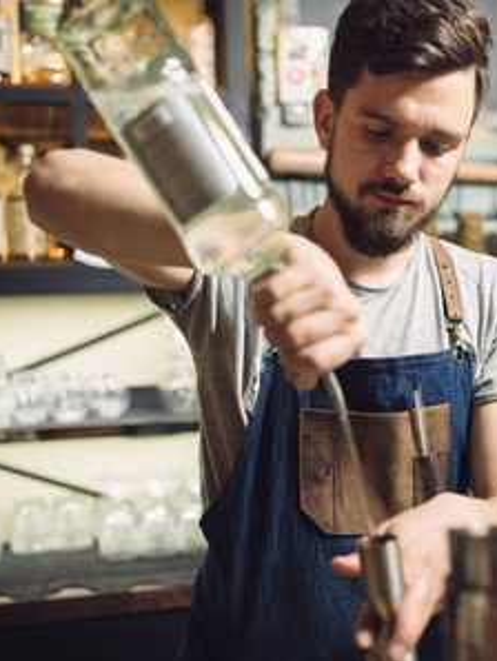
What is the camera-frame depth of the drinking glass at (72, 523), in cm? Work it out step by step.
Opposite edges: (72, 497), (72, 550)
Real span parallel to the image plane ≈ 15.1 cm
Apparent span = 550 − 497 = 53 px
Focal length ≈ 840 px
Distance = focal length × real span / apparent span = 840 × 15.1 / 53 = 239.3 cm
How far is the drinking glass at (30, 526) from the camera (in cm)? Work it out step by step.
Opposite edges: (31, 498), (31, 554)
Real span parallel to the image plane ≈ 15.7 cm
Apparent span = 554 − 498 = 56 px
Distance = focal length × real span / apparent span = 840 × 15.7 / 56 = 235.5 cm
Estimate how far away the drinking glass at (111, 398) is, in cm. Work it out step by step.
Opposite edges: (108, 371), (108, 419)
Real span parallel to the image plane ≈ 13.9 cm
Apparent span = 419 − 371 = 48 px
Distance = focal length × real span / apparent span = 840 × 13.9 / 48 = 243.2 cm
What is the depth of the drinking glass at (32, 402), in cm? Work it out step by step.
Opposite edges: (29, 370), (29, 427)
Real span parallel to the image plane ≈ 16.0 cm
Apparent span = 427 − 370 = 57 px
Distance = focal length × real span / apparent span = 840 × 16.0 / 57 = 235.8 cm
